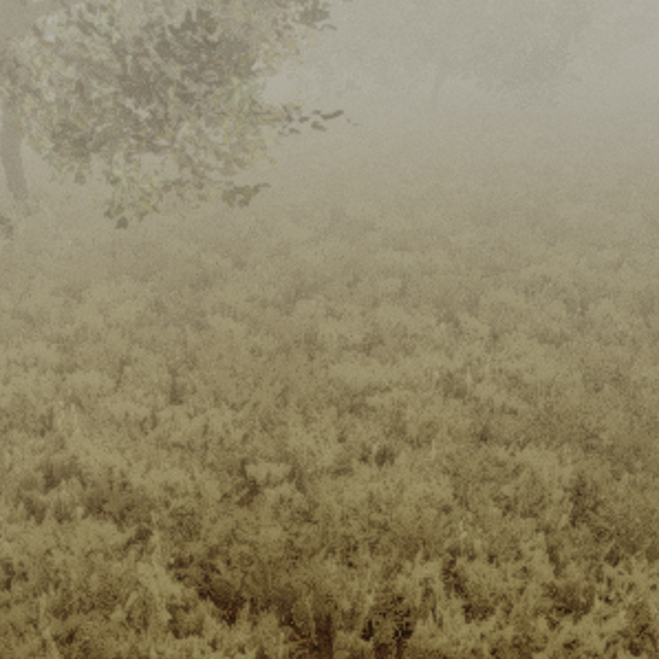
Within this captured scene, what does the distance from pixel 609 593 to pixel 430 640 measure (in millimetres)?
1566

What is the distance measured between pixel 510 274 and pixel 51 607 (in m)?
8.80

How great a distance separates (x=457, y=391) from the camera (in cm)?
842

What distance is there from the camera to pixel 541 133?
25017 mm

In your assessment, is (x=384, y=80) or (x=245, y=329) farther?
(x=384, y=80)

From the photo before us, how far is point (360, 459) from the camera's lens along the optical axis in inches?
268

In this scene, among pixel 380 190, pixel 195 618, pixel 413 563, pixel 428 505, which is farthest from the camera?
pixel 380 190

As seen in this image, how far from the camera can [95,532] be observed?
5007 millimetres

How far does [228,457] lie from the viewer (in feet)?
21.0

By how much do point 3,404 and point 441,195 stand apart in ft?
37.1

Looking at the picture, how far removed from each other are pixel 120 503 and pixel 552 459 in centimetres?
355

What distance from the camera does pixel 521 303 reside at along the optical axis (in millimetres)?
10121

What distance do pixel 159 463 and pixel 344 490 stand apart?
5.07 feet

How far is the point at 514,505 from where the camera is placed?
6.42 m

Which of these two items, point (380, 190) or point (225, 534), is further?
point (380, 190)

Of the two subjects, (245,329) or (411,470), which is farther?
(245,329)

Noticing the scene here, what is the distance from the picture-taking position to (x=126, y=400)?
7052 millimetres

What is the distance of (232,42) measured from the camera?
36.2 ft

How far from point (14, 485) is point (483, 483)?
4.00 meters

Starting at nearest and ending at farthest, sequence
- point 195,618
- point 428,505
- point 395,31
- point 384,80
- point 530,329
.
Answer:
point 195,618 < point 428,505 < point 530,329 < point 395,31 < point 384,80

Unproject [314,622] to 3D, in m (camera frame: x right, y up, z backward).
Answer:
(-0.13, -1.99, -4.84)

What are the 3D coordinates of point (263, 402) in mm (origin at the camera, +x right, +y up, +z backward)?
(-670, -711, -6853)
